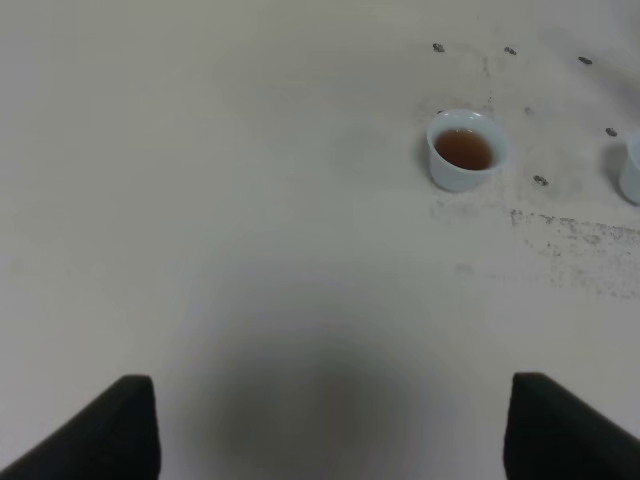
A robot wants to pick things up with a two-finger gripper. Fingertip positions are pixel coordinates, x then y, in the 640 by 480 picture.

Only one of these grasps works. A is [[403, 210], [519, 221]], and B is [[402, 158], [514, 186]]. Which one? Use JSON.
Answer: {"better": "B", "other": "misses"}

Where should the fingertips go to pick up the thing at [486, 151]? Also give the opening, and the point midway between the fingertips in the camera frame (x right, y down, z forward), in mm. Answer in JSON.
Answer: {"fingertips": [[406, 145], [510, 185]], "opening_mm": 83, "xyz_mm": [105, -54, 463]}

